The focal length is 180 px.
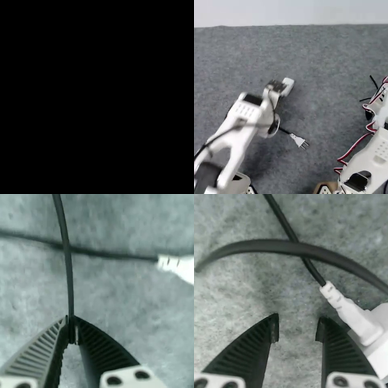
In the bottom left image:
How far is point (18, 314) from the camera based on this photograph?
14.7cm

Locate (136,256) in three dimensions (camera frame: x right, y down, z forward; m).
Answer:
(0.025, -0.022, 0.117)

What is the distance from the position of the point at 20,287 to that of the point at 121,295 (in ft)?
0.244

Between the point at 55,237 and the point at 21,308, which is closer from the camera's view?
the point at 55,237

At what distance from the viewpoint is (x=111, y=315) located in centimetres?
14.8

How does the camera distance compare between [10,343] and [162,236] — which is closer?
[162,236]

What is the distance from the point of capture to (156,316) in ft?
0.496

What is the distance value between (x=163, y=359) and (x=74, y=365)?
89 mm

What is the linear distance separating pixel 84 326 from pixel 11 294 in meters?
0.069

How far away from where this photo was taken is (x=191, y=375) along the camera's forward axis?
207 millimetres

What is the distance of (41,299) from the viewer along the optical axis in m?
0.141

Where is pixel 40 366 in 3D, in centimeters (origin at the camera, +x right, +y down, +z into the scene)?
(-2.4, 3.2, 7.8)

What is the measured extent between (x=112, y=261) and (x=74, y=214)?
0.037m

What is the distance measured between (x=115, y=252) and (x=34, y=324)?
0.303ft

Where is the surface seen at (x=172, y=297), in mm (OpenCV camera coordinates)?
(55, 5, 139)

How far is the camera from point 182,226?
0.354 ft

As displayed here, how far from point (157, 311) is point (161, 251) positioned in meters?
0.051

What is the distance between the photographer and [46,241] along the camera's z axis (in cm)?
11.2

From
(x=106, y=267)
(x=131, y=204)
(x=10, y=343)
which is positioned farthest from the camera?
(x=10, y=343)

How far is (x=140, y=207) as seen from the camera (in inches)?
3.91

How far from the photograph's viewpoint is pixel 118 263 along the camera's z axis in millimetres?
120

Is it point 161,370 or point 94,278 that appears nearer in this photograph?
point 94,278

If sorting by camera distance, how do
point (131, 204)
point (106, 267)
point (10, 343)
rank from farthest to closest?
point (10, 343), point (106, 267), point (131, 204)
